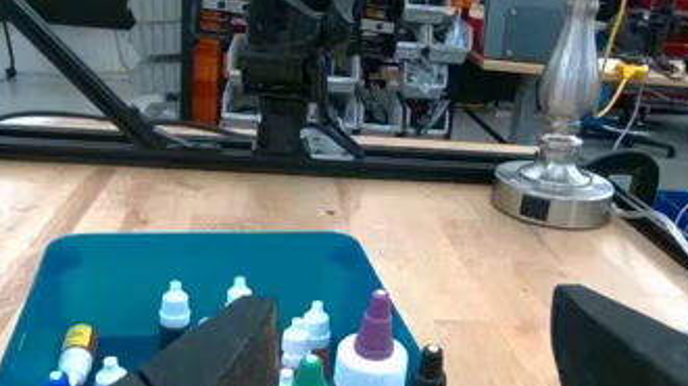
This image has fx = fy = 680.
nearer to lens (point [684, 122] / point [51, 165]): Point [51, 165].
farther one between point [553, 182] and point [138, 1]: Point [138, 1].
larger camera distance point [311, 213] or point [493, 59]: Point [493, 59].
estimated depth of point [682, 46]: 2.95m.
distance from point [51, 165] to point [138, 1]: 2.49m.
